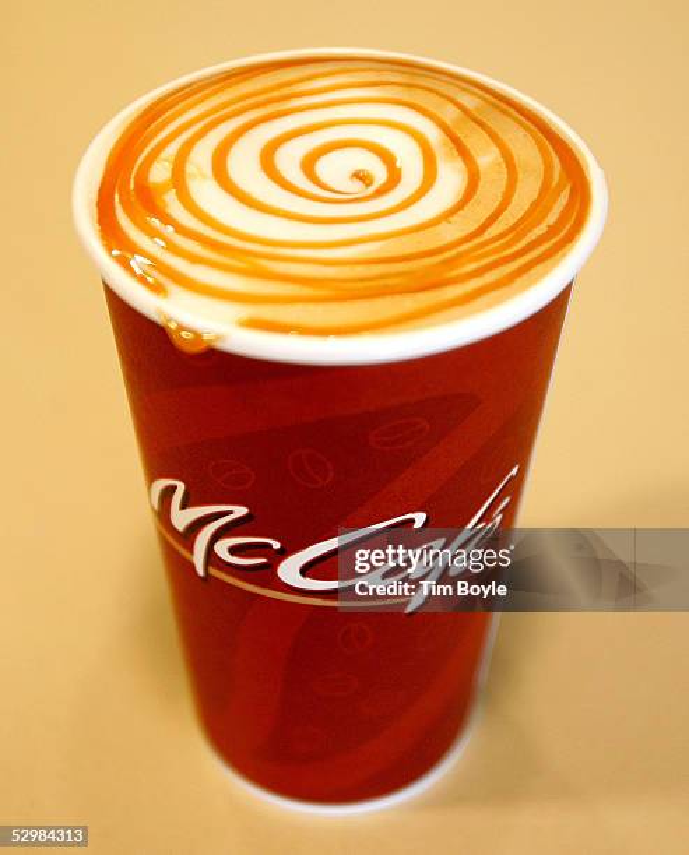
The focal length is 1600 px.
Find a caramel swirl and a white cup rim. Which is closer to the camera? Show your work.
Caramel swirl: pixel (337, 194), depth ≈ 28.6 cm
White cup rim: pixel (337, 345), depth ≈ 25.4 cm
Comparison: 25.4 < 28.6
Closer to the camera: white cup rim
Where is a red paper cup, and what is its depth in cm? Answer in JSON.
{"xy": [315, 482], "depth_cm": 27.4}
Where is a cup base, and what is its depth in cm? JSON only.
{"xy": [357, 805], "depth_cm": 34.2}
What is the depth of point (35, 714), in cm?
36.1
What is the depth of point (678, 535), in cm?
40.5
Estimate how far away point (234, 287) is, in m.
0.265
